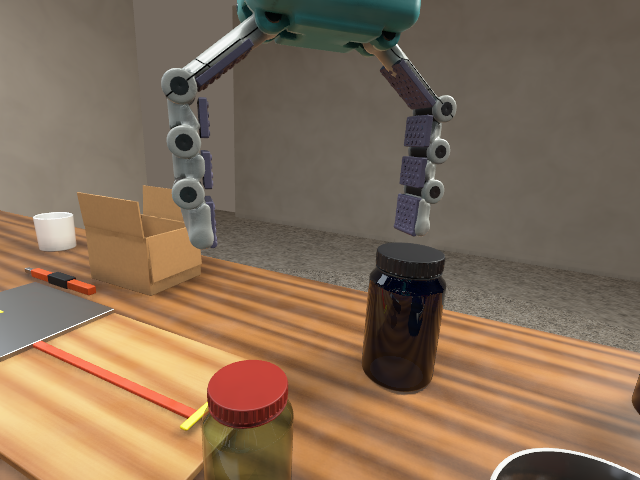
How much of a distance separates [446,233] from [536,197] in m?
1.03

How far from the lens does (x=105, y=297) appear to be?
698mm

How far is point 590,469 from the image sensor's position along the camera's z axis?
1.060 feet

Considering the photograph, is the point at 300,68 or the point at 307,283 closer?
the point at 307,283

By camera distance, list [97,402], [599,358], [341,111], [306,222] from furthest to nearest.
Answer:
[306,222], [341,111], [599,358], [97,402]

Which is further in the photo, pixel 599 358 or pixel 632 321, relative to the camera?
pixel 632 321

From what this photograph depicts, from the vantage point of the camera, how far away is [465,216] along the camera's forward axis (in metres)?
4.33

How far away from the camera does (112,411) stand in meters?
0.40

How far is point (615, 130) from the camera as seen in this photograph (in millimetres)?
3564

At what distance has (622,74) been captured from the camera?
345.0cm

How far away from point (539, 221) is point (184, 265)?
4.25 meters

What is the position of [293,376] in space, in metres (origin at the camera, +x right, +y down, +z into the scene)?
(-0.036, 0.187, 0.494)

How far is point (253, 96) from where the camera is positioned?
518.5cm

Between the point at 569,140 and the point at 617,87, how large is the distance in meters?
0.59

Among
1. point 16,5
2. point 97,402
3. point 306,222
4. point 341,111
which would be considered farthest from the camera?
point 306,222

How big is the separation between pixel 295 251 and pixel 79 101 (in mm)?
2435

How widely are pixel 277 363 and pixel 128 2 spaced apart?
3728 millimetres

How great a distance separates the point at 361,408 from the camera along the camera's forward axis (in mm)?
441

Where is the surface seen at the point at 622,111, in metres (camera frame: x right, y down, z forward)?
(2.947, -1.252, 3.510)

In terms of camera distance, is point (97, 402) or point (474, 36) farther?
point (474, 36)

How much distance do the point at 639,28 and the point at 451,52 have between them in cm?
164.3

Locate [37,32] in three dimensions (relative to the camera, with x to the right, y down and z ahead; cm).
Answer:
(-197.9, -145.3, 252.3)

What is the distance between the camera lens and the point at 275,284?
0.80 meters
